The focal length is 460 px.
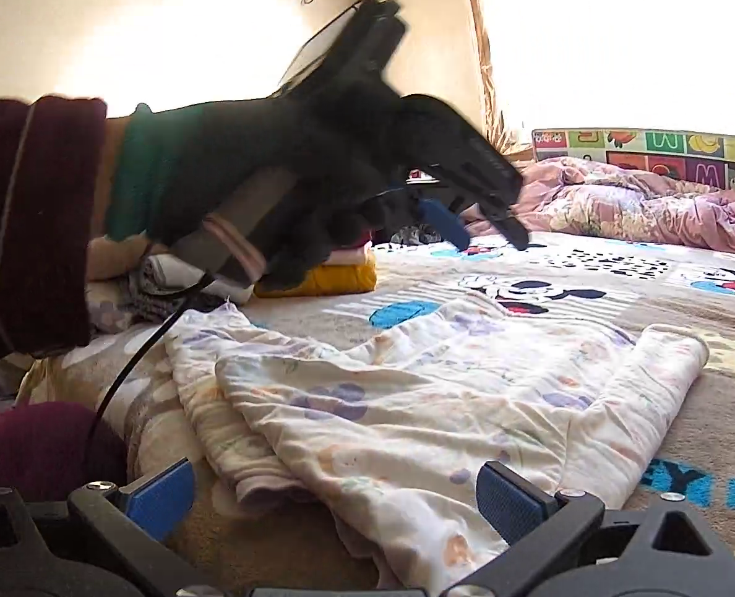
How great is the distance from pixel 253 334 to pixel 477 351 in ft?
0.68

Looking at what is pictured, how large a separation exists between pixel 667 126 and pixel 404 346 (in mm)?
1773

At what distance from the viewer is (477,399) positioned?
0.772 ft

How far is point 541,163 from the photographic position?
1729mm

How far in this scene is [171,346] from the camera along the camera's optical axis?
0.41 m

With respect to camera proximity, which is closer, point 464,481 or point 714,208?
point 464,481

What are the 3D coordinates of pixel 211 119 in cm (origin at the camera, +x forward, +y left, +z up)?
(19.3, 6.9, 8.4)

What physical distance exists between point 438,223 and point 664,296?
0.44 m

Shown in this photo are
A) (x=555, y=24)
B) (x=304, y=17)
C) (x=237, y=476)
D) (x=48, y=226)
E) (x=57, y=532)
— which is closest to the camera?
(x=57, y=532)

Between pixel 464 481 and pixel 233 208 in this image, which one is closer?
pixel 464 481

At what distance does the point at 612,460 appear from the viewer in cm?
18.7

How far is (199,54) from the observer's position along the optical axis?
1.75 m

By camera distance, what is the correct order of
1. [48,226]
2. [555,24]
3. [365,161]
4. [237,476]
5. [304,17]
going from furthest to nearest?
[304,17] → [555,24] → [365,161] → [237,476] → [48,226]

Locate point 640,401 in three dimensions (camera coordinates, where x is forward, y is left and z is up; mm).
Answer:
(233, -162, -55)

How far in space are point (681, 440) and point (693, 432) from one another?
0.053ft

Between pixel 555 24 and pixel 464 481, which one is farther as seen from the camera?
pixel 555 24

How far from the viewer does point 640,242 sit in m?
1.18

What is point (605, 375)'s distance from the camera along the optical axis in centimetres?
29.9

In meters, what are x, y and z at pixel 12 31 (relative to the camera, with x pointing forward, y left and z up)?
(1.172, 1.334, 1.118)

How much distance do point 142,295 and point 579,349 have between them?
1.706 feet

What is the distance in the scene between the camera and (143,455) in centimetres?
26.6

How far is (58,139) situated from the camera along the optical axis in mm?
158

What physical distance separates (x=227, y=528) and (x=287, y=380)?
0.10 meters
